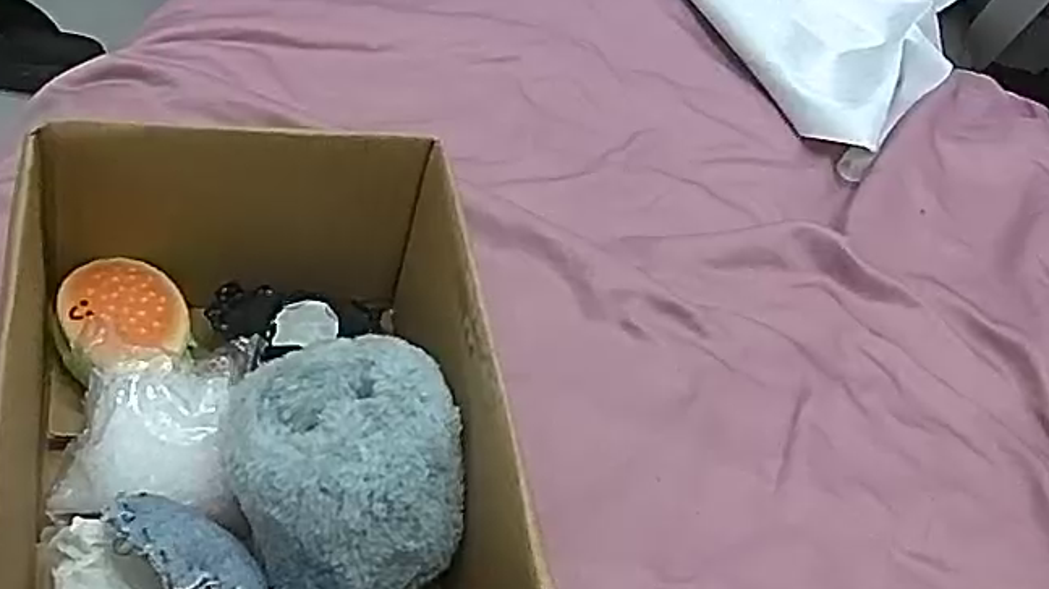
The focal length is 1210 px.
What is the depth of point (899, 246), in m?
0.597
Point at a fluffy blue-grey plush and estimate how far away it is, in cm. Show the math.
Pixel: (344, 460)
Endpoints: (226, 475), (461, 466)
Span in the image = sqrt((461 - 226)**2 + (475 - 466)**2) = 235 px
True span ~ 7.4 cm
Depth = focal length * true span / span in the image = 1210 * 7.4 / 235 = 38.1 cm
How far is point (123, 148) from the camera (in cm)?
42.7
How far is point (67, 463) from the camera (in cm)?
41.9
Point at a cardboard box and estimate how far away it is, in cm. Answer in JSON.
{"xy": [209, 204], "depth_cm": 45.2}
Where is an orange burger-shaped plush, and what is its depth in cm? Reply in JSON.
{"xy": [110, 308], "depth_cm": 44.1}
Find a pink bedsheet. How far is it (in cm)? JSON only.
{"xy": [991, 431], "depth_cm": 51.7}
